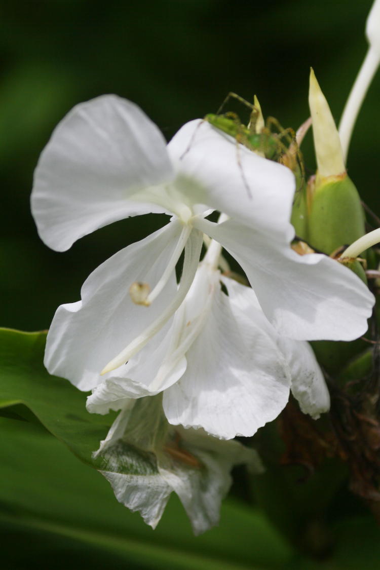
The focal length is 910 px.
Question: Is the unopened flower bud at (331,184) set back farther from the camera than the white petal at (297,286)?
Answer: yes

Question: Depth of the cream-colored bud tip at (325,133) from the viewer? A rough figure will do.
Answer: about 29 cm

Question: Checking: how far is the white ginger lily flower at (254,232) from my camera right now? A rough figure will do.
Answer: about 24 cm

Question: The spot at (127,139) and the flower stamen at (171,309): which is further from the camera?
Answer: the flower stamen at (171,309)

